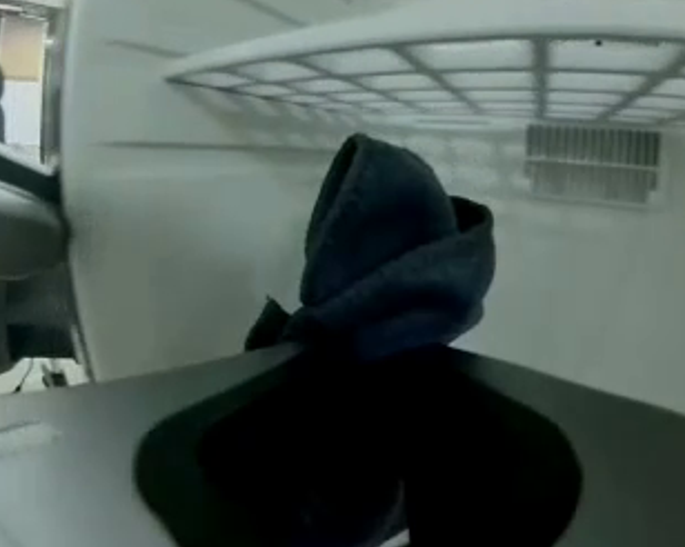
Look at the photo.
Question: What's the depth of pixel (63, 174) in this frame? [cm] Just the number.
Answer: 10.2

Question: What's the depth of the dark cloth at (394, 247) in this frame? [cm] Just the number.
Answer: 9.7

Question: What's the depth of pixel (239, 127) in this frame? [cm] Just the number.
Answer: 15.8

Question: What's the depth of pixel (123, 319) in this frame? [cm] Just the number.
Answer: 13.8

